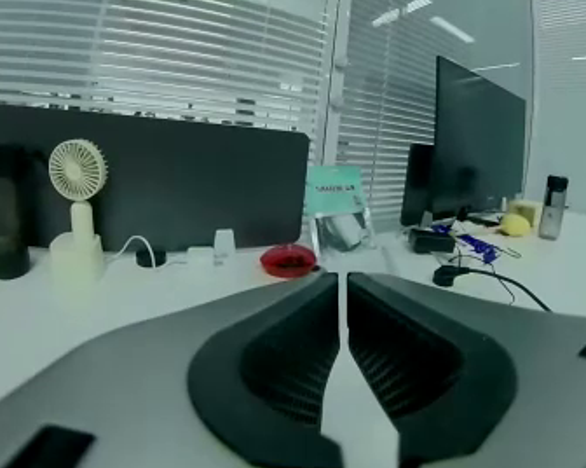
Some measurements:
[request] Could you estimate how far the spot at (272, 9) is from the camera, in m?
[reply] 0.432 metres
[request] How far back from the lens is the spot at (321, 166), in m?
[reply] 0.563 metres
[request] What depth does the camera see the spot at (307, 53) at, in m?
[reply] 0.495 metres
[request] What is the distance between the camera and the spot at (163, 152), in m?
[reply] 0.415 metres
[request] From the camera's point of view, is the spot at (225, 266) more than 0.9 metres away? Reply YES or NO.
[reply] NO
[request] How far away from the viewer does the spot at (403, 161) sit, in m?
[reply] 0.693 metres
